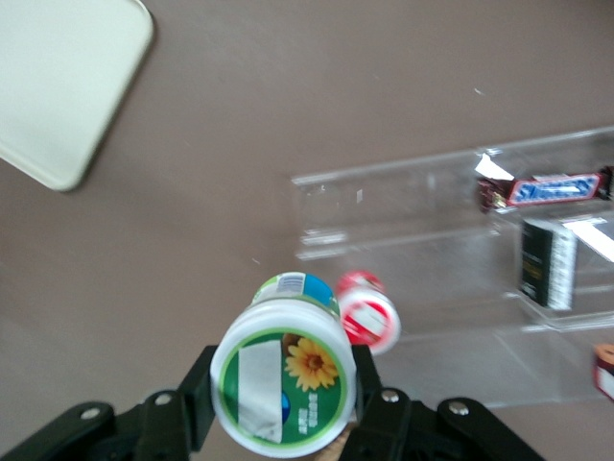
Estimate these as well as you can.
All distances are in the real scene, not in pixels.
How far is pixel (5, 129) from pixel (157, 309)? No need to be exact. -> Just about 0.31 m.
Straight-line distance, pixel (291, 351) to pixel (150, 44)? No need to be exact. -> About 0.47 m, straight-line.
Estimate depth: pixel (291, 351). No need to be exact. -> Estimated at 0.13 m.
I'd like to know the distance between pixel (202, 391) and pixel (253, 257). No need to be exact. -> roughly 0.38 m
